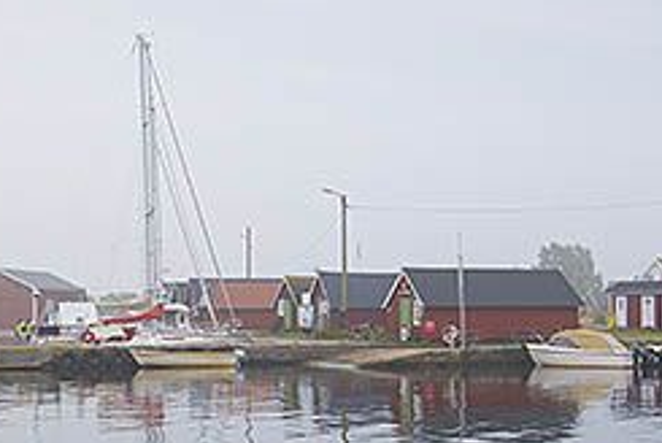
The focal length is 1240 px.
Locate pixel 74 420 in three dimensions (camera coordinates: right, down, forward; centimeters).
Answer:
(-867, 674, 4180)

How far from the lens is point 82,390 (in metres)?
57.1

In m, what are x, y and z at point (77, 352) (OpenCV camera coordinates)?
(-14.07, 7.33, 68.93)

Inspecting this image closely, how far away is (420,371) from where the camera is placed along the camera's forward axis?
230ft

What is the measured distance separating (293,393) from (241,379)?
11237 mm

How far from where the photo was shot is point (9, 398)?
170 feet

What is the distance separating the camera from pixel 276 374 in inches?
2731

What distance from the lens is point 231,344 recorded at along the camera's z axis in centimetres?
7225

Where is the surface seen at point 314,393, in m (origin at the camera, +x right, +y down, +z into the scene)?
(-0.71, 7.58, 54.16)

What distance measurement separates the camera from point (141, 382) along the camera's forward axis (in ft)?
209

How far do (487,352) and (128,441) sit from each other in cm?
4116

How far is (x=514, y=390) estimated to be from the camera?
184ft

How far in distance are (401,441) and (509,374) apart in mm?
35358

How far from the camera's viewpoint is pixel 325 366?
74.9 metres

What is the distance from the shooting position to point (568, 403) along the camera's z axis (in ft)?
157
